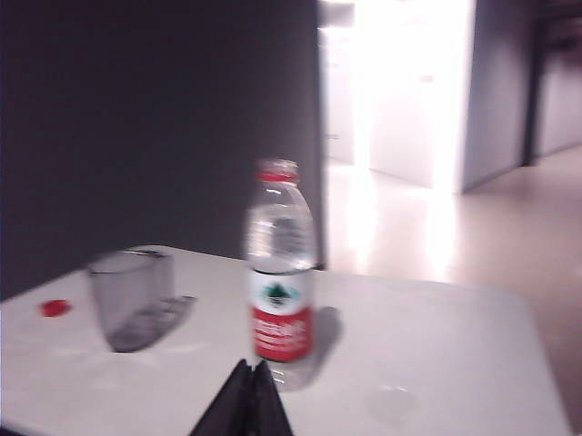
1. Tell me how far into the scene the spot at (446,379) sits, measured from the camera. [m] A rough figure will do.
0.43m
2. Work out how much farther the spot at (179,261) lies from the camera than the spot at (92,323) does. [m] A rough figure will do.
0.23m
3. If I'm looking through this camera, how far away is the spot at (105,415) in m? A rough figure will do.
0.39m
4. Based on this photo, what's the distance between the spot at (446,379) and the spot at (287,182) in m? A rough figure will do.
0.27m
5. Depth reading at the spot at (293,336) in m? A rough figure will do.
0.39m
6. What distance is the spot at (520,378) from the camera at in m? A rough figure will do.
0.43m
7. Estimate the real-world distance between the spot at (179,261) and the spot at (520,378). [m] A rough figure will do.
0.59m
